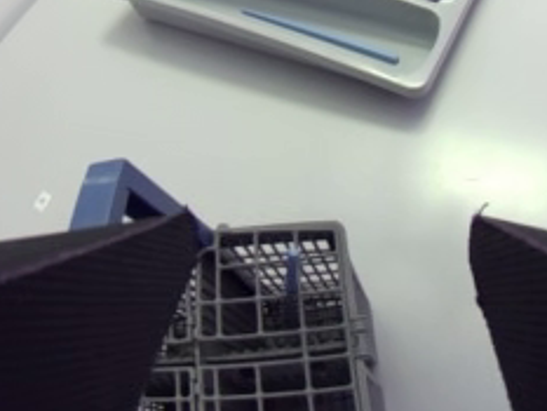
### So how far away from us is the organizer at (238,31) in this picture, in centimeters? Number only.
44.0

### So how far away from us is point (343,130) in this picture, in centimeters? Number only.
41.8

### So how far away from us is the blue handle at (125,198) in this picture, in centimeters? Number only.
18.9

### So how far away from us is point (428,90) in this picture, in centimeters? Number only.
38.7

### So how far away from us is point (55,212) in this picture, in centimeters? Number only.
46.5

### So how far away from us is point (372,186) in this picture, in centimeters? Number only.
38.9

